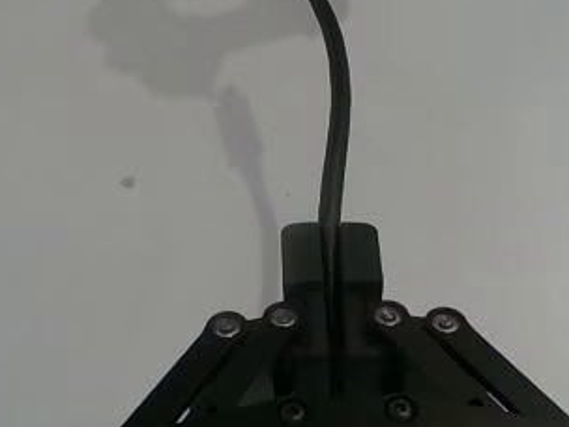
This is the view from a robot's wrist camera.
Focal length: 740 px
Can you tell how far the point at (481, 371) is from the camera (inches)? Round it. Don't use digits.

Six inches

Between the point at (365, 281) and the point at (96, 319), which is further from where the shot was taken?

The point at (96, 319)

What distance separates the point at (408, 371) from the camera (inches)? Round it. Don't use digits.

Six inches

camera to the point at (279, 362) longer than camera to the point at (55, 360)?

No

